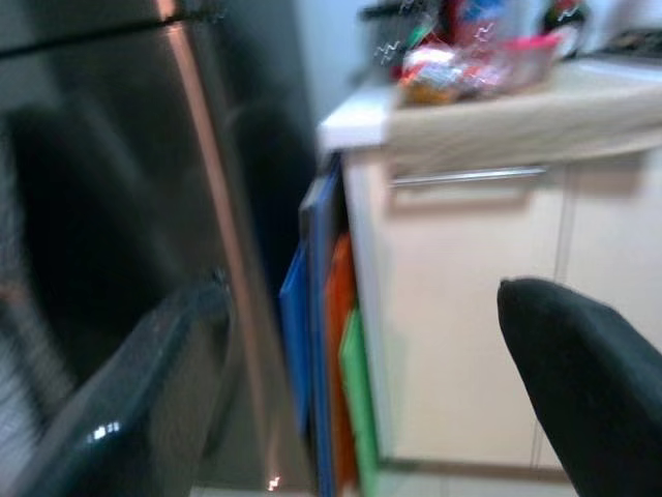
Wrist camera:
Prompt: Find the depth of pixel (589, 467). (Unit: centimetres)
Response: 7.1 cm

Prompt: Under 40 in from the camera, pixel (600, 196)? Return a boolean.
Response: true

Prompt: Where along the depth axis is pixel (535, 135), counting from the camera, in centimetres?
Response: 50.3 cm

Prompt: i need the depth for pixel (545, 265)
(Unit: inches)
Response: 23.8 in

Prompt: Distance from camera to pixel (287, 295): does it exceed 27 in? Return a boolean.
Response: false

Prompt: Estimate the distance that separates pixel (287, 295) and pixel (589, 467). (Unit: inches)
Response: 17.8 in

